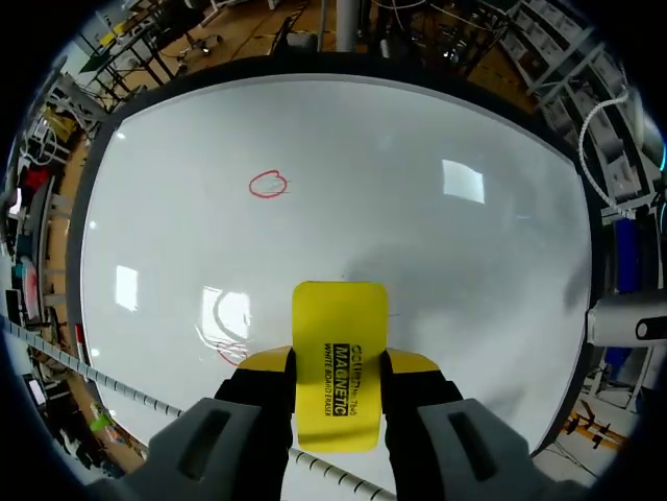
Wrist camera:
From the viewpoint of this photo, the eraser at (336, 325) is 10.0 centimeters away.
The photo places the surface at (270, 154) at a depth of 18.7 centimeters.
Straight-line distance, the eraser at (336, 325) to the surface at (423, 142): 19.2 centimeters.
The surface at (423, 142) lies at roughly 18.9 centimeters from the camera.
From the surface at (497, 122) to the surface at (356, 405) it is 33.8 centimeters.
